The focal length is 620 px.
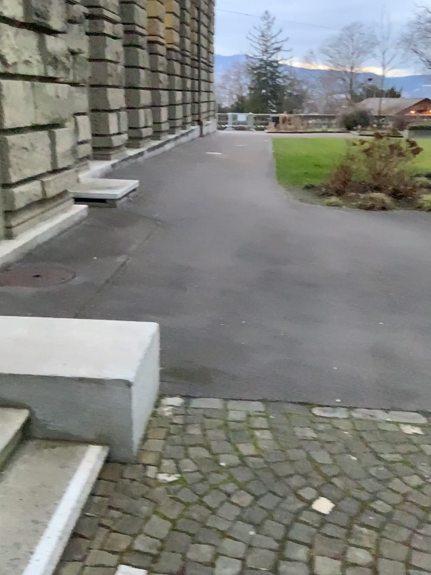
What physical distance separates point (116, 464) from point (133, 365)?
425 mm

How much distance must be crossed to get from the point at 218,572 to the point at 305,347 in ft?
6.80

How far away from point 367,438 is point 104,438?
1.24 metres

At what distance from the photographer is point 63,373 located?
2603 millimetres

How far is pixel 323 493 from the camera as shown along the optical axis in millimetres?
2537

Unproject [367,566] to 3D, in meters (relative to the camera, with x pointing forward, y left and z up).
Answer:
(2.15, -0.52, -0.95)

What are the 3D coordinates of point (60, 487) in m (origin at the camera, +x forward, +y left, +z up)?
(2.34, 0.59, -0.76)

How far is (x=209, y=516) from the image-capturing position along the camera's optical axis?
2.38m

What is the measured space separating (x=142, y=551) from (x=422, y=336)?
2766 millimetres

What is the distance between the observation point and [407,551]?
2.23 meters

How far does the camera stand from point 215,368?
3663 mm

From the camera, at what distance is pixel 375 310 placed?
481 centimetres

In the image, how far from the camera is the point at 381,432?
3032 millimetres

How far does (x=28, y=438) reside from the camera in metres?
2.66

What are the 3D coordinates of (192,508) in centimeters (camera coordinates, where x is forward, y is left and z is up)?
(242, 9, -86)

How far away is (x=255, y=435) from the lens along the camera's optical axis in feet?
9.72
